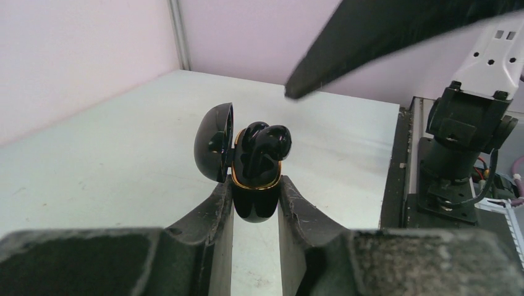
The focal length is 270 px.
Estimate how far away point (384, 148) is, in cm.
49.8
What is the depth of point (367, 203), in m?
0.39
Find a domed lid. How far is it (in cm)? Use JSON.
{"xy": [213, 140], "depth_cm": 11.0}
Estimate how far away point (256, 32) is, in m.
0.77
